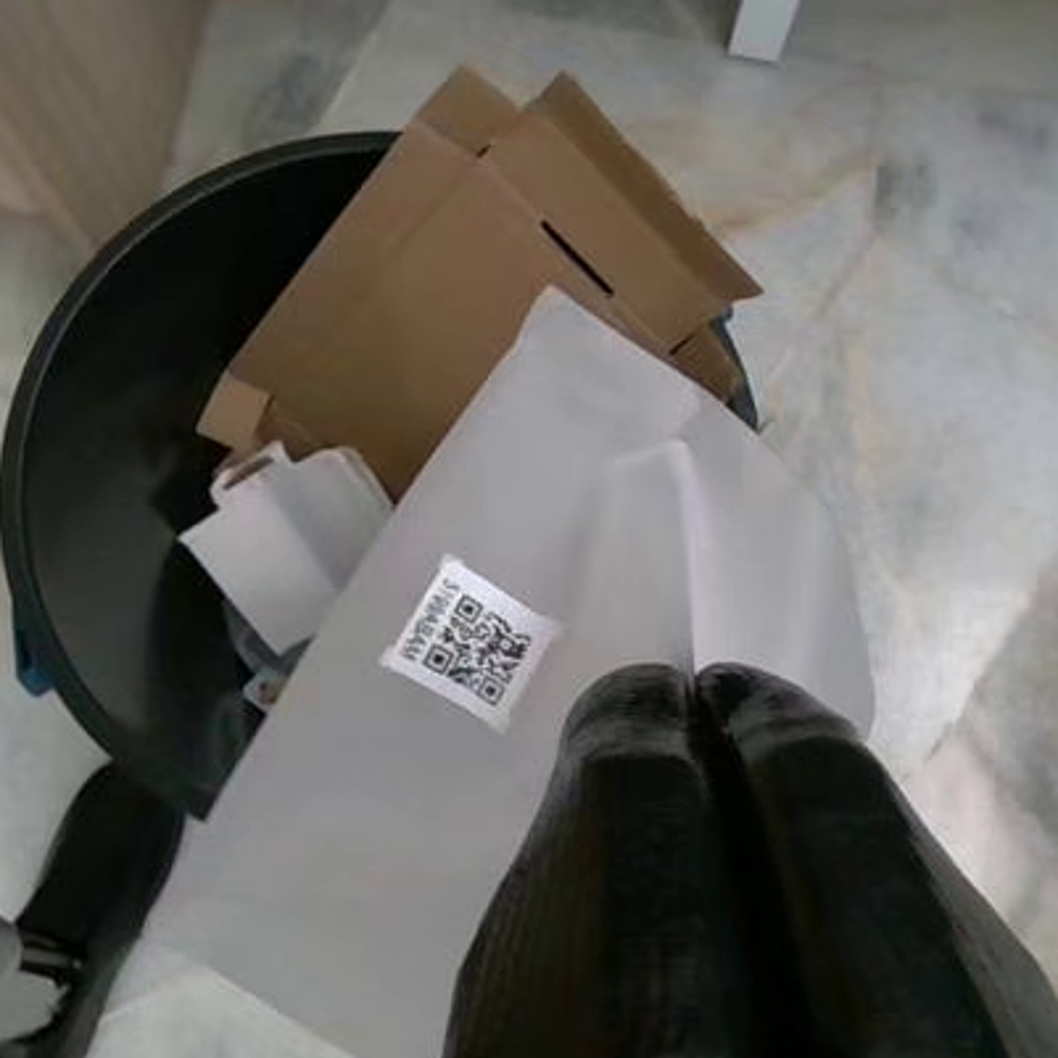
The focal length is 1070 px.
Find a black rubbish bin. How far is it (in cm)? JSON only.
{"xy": [104, 455], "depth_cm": 45.0}
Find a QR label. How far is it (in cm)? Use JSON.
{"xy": [473, 645], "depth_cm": 13.4}
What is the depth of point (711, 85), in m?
0.761
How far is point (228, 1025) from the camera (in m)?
0.629
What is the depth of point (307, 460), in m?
0.523
